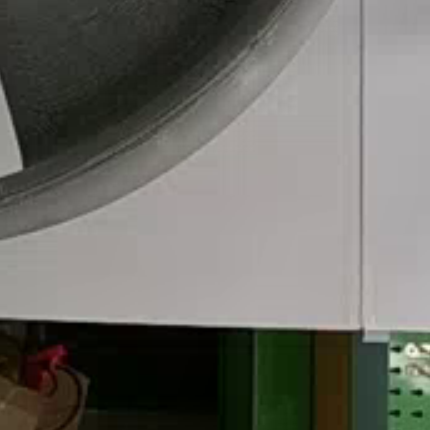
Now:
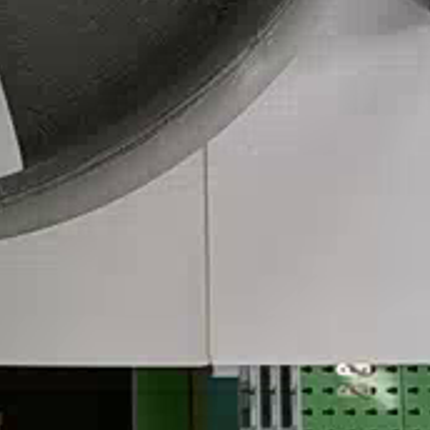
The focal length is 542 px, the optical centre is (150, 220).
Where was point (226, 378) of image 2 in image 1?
[376, 343]
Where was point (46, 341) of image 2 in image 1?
[199, 301]
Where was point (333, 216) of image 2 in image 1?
out of view
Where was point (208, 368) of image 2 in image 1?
[359, 333]
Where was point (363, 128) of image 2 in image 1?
out of view
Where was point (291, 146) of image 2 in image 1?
out of view
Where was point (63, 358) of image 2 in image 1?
[216, 319]
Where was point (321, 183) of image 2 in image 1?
out of view
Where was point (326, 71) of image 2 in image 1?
out of view
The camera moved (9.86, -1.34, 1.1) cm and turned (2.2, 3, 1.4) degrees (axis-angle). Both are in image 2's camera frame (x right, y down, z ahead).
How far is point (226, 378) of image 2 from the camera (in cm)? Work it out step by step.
In image 1: (376, 343)
Lens distortion: small
Without the rotation = (376, 343) rotated by (-2.2, -3, -1.4) degrees = (348, 357)
Parallax in x = 348 − 226 = 122 px
Pixels from centre = 348 − 150 = 198 px
Depth = (focal length × move right − pixels from centre × move ahead) ÷ parallax = (542 × 9.86 − 198 × 1.1) ÷ 122 = (5344.12 − 217.8) ÷ 122 = 5126.32 ÷ 122 = 42.0 cm
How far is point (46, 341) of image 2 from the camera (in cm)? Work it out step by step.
In image 1: (199, 301)
Lens distortion: small
Without the rotation = (199, 301) rotated by (-2.2, -3, -1.4) degrees = (173, 321)
Parallax in x = 173 − 46 = 127 px
Pixels from centre = 173 − 150 = 23 px
Depth = (focal length × move right − pixels from centre × move ahead) ÷ parallax = (542 × 9.86 − 23 × 1.1) ÷ 127 = (5344.12 − 25.3) ÷ 127 = 5318.82 ÷ 127 = 41.9 cm
